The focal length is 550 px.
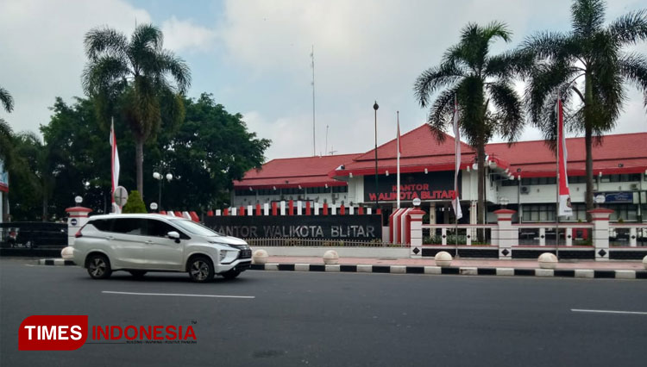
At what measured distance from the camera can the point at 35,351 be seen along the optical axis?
6109 millimetres

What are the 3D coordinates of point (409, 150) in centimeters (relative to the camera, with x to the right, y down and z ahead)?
(582, -225, 3709)

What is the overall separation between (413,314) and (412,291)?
8.84ft

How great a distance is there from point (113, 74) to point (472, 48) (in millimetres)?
17389

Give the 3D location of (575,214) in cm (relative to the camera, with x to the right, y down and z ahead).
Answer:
(1883, 235, 4078)

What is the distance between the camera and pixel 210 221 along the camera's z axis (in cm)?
2302

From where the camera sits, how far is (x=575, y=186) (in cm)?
3962

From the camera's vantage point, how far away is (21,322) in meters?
7.43

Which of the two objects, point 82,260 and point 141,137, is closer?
point 82,260

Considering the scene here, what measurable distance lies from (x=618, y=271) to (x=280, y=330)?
10945 mm

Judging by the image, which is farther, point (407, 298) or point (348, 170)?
point (348, 170)

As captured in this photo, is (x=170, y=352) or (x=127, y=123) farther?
(x=127, y=123)

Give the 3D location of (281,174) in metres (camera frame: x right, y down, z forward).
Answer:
(-3.69, -0.80, 48.22)

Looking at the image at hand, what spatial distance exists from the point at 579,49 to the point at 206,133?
90.1 feet

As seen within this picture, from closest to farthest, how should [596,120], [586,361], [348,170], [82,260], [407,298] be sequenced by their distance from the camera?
[586,361]
[407,298]
[82,260]
[596,120]
[348,170]

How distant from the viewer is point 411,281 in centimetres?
1282

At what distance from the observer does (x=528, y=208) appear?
137 ft

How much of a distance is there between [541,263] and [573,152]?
2920 centimetres

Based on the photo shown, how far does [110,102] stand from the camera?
27.6 meters

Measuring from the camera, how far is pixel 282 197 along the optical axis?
46.9m

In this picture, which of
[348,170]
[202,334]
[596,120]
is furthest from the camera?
[348,170]

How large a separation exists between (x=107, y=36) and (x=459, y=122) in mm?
17840

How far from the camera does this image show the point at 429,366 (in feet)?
17.6
